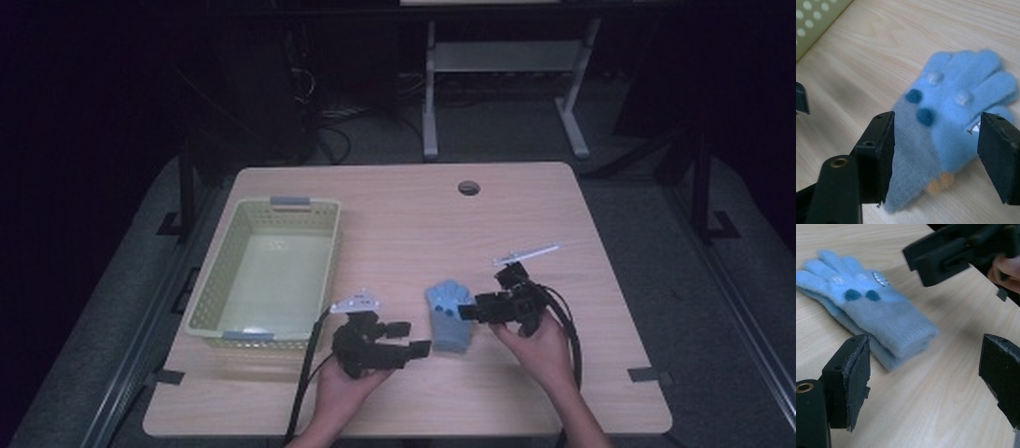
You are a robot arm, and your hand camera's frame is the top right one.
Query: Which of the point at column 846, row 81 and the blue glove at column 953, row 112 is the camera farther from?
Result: the point at column 846, row 81
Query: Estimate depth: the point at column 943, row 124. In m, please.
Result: 0.15 m
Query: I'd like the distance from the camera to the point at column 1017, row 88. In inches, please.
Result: 6 in
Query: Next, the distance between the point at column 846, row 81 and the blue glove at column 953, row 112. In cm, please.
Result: 13 cm
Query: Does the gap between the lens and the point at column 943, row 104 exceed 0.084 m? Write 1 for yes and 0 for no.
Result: 1
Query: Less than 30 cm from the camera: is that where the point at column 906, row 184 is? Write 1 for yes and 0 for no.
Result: 1
